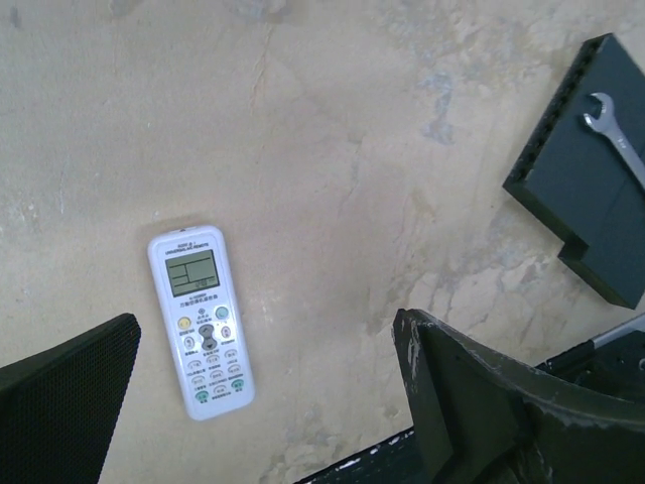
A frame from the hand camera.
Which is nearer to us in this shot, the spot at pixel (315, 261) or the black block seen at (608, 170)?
The spot at pixel (315, 261)
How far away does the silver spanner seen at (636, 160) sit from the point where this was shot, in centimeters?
41.4 centimeters
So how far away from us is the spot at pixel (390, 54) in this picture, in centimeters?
33.6 centimeters
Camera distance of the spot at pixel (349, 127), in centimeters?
33.0 centimeters
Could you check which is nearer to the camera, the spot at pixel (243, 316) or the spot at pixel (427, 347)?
The spot at pixel (427, 347)
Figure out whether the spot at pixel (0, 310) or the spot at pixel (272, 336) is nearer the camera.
The spot at pixel (0, 310)
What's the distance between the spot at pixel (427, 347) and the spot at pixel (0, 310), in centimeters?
26.5 centimeters
